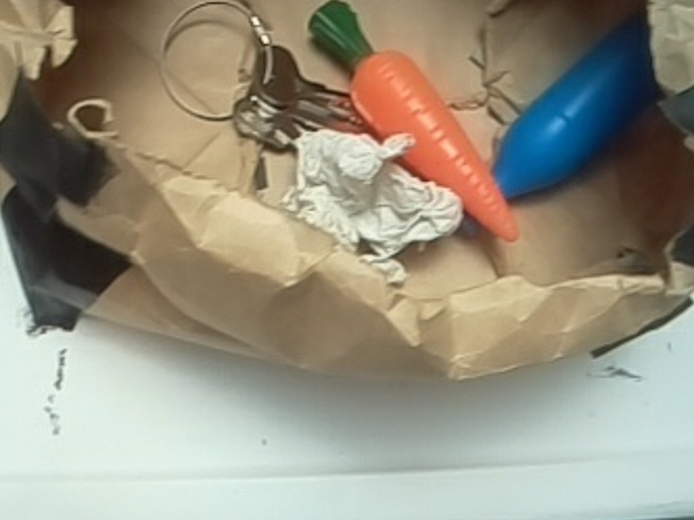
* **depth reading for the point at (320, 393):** 28.4 centimetres
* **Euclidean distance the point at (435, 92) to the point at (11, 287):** 19.3 centimetres
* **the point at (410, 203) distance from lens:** 27.7 centimetres
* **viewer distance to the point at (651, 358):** 30.5 centimetres
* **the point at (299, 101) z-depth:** 29.8 centimetres
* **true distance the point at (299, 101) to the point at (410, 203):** 6.6 centimetres
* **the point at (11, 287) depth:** 28.0 centimetres
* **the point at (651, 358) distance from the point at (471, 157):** 11.9 centimetres
